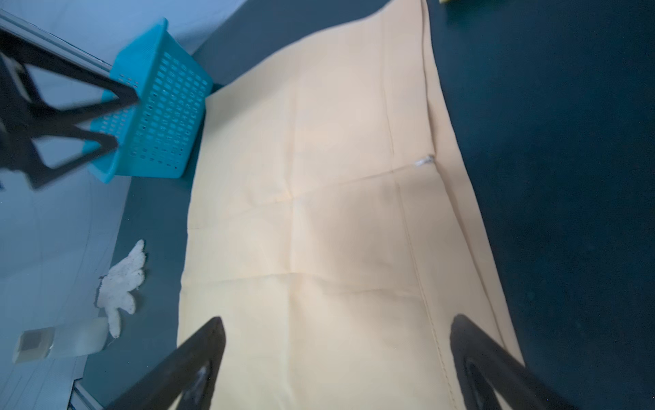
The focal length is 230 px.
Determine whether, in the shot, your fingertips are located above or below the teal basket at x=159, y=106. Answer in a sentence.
The fingertips appear below the teal basket at x=159, y=106 in the shot.
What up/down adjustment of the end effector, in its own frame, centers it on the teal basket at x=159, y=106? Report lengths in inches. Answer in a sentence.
In the gripper's own frame, the vertical correction needed to align with the teal basket at x=159, y=106 is 1.8 in up.
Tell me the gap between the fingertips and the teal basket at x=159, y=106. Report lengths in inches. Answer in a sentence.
From the end effector fingertips to the teal basket at x=159, y=106 it is 17.3 in.
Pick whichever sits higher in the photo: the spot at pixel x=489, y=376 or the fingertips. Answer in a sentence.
The fingertips are higher in the photo.
